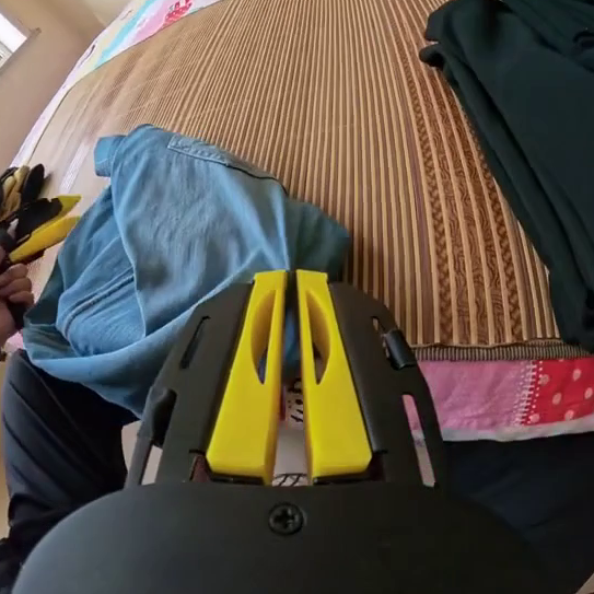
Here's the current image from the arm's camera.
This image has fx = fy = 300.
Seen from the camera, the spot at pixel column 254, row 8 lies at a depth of 44.2 centimeters.
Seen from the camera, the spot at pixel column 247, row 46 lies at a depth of 39.2 centimeters.
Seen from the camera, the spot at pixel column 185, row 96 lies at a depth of 39.7 centimeters.
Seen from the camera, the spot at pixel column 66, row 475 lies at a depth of 29.8 centimeters.
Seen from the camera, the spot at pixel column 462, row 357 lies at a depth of 18.7 centimeters.
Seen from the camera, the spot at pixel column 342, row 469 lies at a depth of 6.1 centimeters.
